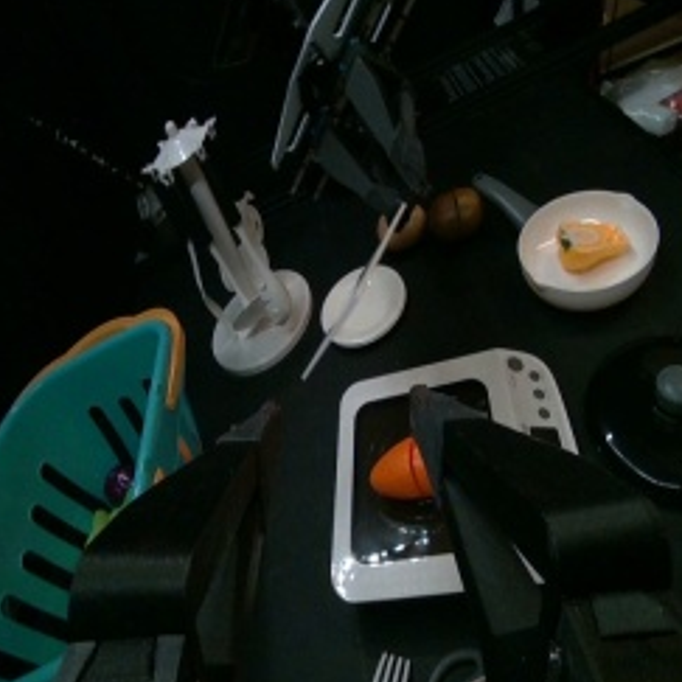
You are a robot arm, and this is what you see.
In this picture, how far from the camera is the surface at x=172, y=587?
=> Around 6.9 cm
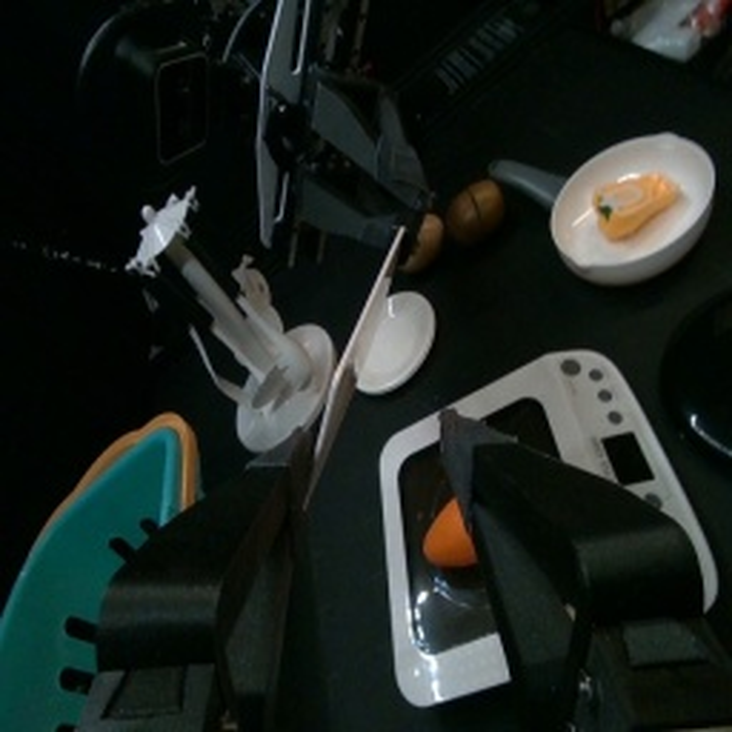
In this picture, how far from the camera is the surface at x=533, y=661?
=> Around 10.0 cm
